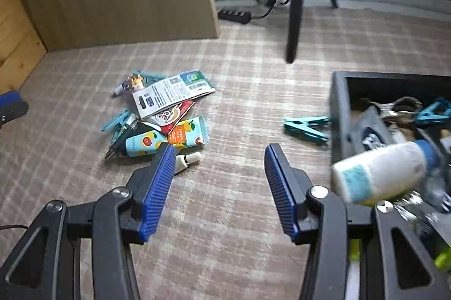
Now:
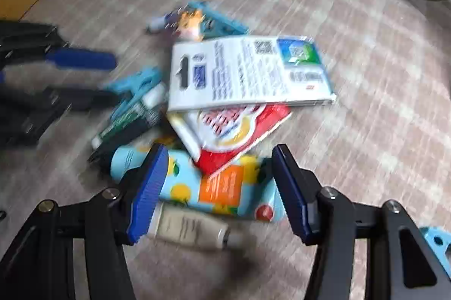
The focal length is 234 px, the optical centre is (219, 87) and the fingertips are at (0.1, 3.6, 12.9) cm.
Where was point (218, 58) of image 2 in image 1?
[155, 92]
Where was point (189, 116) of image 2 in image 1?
[151, 117]
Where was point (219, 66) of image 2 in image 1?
[156, 95]
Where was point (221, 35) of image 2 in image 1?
[153, 82]
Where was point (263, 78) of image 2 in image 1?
[177, 92]
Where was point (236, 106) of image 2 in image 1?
[169, 107]
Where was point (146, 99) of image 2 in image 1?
[128, 122]
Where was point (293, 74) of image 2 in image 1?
[190, 86]
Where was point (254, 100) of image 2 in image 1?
[176, 102]
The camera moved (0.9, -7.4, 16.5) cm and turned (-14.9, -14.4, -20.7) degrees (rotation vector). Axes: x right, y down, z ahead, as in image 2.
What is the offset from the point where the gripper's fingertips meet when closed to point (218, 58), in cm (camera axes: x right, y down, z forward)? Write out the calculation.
Same point in image 1: (155, 92)
Lens distortion: small
Corrected for the turn = (155, 92) rotated by (14.9, 14.4, 20.7) degrees = (227, 19)
Shift in y = 19 − 58 = -39 px
Pixels from centre = 19 − 87 = -68 px
Depth = (focal length × move down − pixels from centre × move ahead) / shift = (234 × (-7.4) − (-68) × 16.5) / (-39) = (-1731.6 − (-1122)) / (-39) = -609.6 / (-39) = 15.6 cm
Right of the camera = (x − centre x) × depth / focal length = (218 − 219) × 15.6 / 234 = -0.1 cm
Down from the camera = (y − centre y) × depth / focal length = (58 − 87) × 15.6 / 234 = -1.9 cm
From the fingertips = (right, down, depth) − fingertips = (-0.1, -1.9, 15.6) − (0.1, 3.6, 12.9) = (-0.2, -5.5, 2.7) cm
If I closed now, would that point be between the fingertips? no
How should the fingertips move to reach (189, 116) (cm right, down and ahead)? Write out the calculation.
Same point in image 1: (151, 117)
Lens distortion: small
Corrected for the turn = (151, 117) rotated by (14.9, 14.4, 20.7) degrees = (215, 42)
Shift in y = 42 − 116 = -74 px
Pixels from centre = 42 − 87 = -45 px
Depth = (focal length × move down − pixels from centre × move ahead) / shift = (234 × (-7.4) − (-45) × 16.5) / (-74) = (-1731.6 − (-742.5)) / (-74) = -989.1 / (-74) = 13.4 cm
Right of the camera = (x − centre x) × depth / focal length = (189 − 219) × 13.4 / 234 = -1.7 cm
Down from the camera = (y − centre y) × depth / focal length = (116 − 87) × 13.4 / 234 = 1.7 cm
From the fingertips = (right, down, depth) − fingertips = (-1.7, 1.7, 13.4) − (0.1, 3.6, 12.9) = (-1.8, -1.9, 0.5) cm
If I closed now, would that point be between the fingertips? maybe
